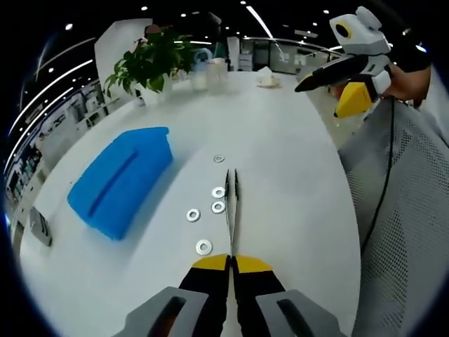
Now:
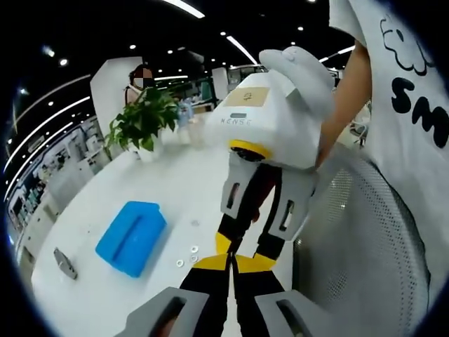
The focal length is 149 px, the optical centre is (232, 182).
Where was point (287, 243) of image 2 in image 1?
[346, 195]
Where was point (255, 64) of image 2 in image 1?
[270, 38]
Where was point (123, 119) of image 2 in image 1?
[132, 58]
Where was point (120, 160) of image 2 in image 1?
[120, 110]
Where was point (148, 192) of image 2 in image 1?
hidden
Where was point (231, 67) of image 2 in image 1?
[244, 37]
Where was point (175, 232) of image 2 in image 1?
[186, 169]
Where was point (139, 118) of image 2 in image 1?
[152, 55]
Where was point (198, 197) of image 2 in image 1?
[221, 132]
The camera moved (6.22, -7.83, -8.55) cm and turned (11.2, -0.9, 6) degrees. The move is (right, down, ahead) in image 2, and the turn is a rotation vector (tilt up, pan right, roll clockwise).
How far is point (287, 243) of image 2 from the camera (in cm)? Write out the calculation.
In image 1: (346, 195)
Lens distortion: too large to triangulate
Estimated depth ~ 23.6 cm
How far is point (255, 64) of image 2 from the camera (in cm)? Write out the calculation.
In image 1: (270, 38)
Lens distortion: too large to triangulate
Estimated depth ~ 423.6 cm
